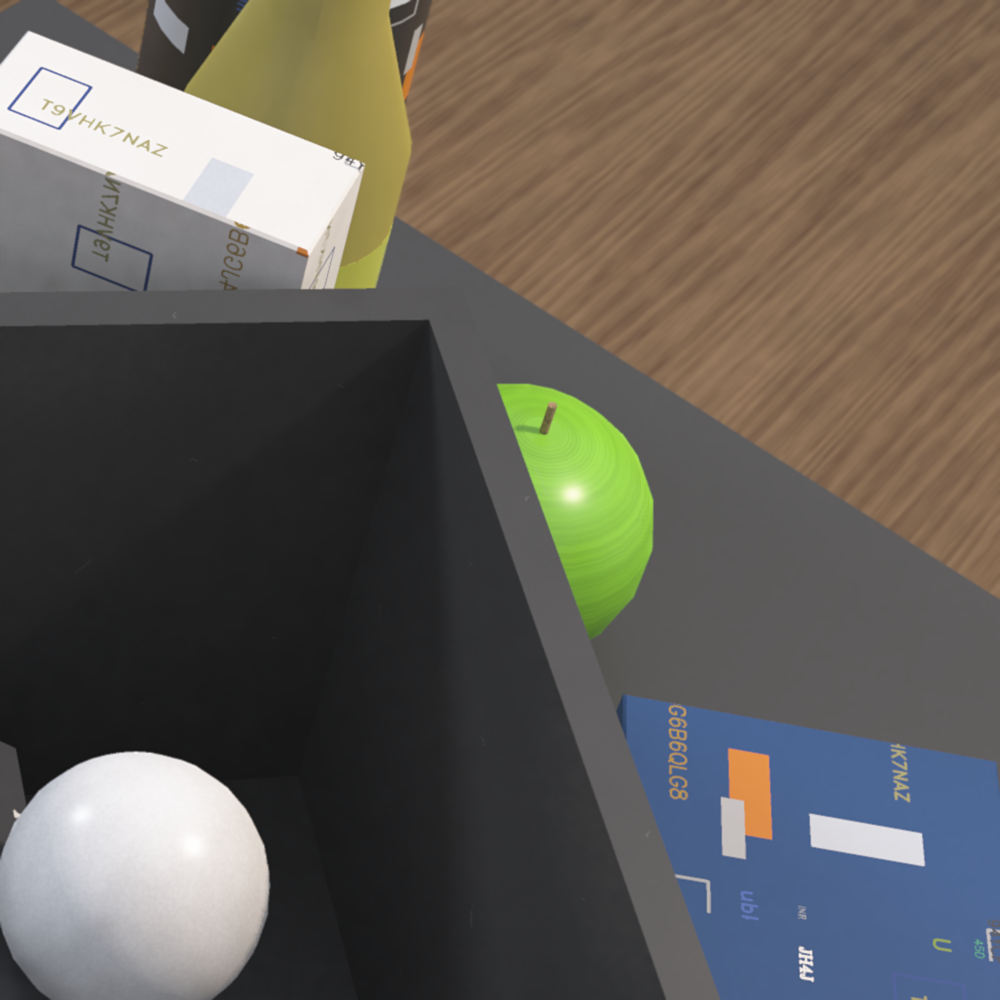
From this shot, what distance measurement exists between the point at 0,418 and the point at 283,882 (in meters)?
0.165

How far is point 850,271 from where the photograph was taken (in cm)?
249.1

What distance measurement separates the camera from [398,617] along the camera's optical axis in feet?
2.152

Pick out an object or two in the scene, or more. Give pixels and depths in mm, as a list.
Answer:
- ball [133,883]: 560 mm

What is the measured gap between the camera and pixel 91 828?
56.4cm

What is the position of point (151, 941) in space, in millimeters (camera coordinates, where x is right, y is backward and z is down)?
(-70, -561, 88)

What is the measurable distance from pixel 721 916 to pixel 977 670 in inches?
7.71

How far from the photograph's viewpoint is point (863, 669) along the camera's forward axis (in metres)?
0.822

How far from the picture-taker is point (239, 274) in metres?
0.630

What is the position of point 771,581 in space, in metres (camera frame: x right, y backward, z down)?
(0.081, -0.839, 0.024)

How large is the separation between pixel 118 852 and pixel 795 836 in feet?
0.644

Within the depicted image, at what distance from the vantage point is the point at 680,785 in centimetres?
69.1

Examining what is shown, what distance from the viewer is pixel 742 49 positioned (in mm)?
2689

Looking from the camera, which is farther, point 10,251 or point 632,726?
point 632,726

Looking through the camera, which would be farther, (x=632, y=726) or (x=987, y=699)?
(x=987, y=699)

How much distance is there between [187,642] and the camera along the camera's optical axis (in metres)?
0.689

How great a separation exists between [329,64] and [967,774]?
0.791ft

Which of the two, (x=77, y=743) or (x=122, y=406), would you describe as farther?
(x=77, y=743)
